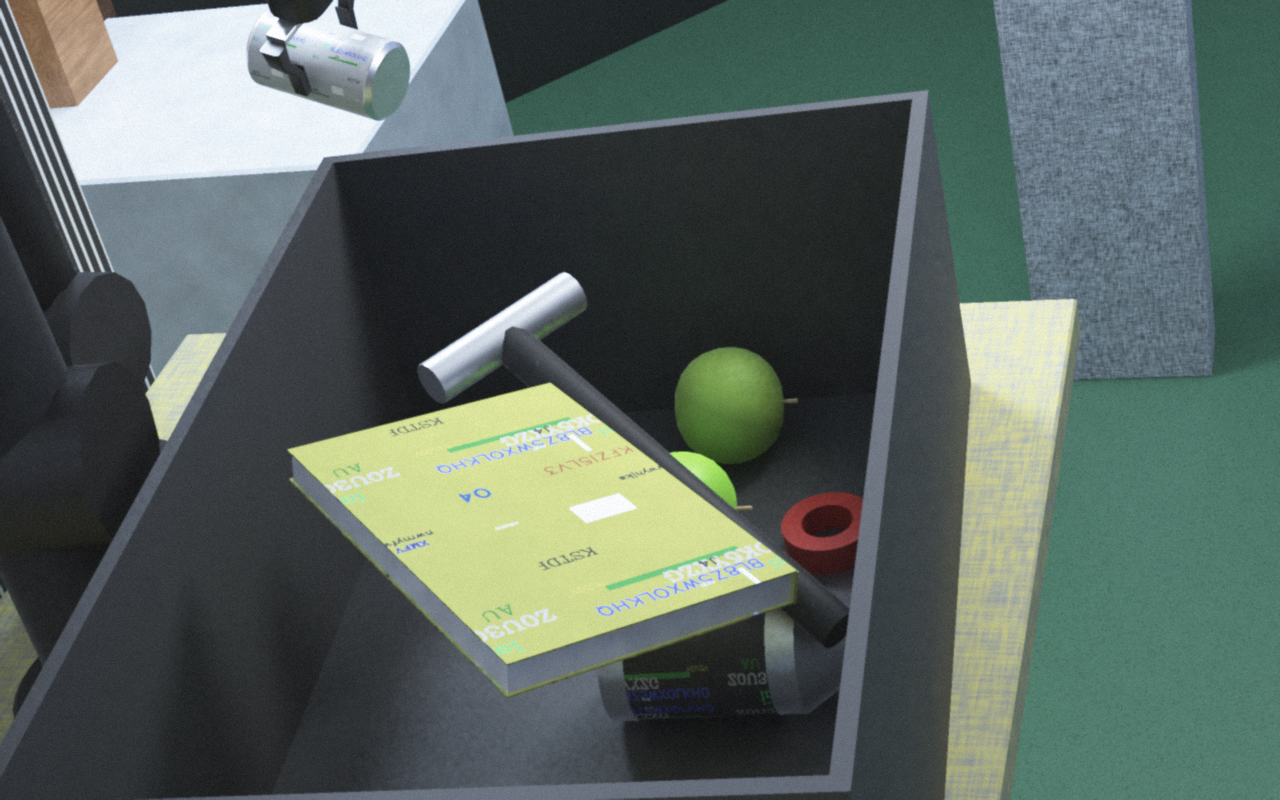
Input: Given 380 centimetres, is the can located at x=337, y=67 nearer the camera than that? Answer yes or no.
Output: yes
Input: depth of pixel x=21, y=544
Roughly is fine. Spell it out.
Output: one hundred twenty-four centimetres
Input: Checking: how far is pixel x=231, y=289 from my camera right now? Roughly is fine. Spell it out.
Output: two hundred thirty-four centimetres
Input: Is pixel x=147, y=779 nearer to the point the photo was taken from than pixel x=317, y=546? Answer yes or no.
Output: yes
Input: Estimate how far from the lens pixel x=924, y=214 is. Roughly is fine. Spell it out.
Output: one hundred twenty-nine centimetres
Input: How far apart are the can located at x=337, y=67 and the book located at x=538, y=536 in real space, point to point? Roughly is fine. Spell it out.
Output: seventy-five centimetres
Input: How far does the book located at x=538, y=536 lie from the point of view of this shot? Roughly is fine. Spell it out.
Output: one hundred thirteen centimetres
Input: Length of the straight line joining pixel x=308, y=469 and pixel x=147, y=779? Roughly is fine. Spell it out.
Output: eighteen centimetres
